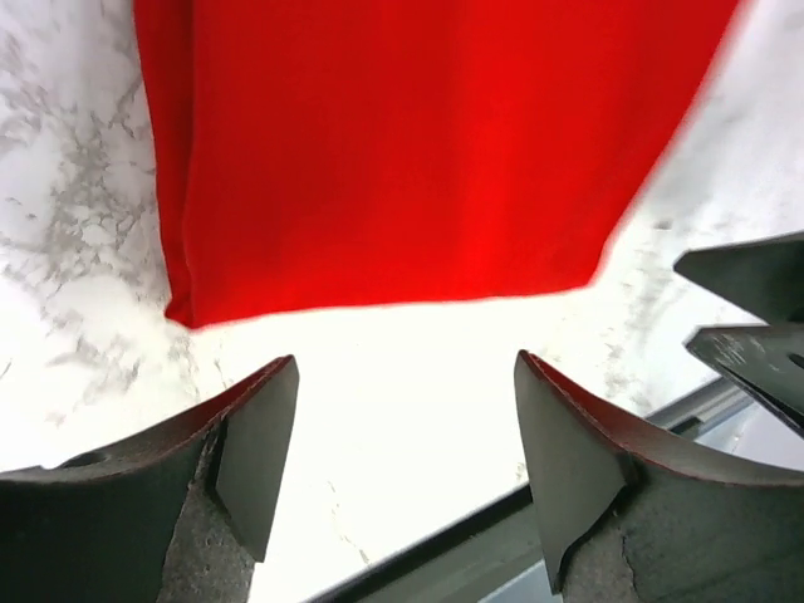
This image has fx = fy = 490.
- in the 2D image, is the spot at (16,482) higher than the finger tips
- no
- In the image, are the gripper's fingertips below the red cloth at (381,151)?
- yes
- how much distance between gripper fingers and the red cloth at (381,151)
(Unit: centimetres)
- 8.5 centimetres
